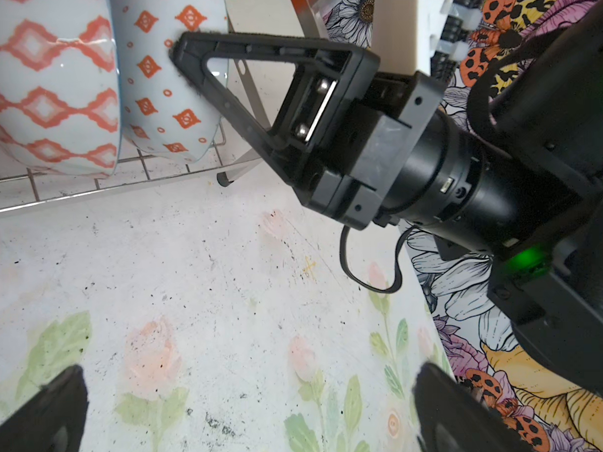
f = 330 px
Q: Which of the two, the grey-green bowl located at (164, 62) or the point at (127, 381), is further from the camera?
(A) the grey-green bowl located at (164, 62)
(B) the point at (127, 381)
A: (B) the point at (127, 381)
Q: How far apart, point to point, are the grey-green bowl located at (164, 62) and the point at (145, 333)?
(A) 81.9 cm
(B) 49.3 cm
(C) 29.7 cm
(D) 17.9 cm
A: (D) 17.9 cm
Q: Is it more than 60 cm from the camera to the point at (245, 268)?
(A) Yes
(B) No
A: (B) No
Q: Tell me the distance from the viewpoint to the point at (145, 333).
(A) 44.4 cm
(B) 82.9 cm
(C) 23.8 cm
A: (C) 23.8 cm
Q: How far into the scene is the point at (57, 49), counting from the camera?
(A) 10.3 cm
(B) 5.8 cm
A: (A) 10.3 cm
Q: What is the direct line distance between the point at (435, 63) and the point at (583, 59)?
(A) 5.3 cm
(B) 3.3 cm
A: (A) 5.3 cm
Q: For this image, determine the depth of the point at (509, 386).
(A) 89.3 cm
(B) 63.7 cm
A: (B) 63.7 cm
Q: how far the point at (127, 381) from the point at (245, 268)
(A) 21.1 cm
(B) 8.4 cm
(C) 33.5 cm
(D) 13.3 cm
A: (D) 13.3 cm
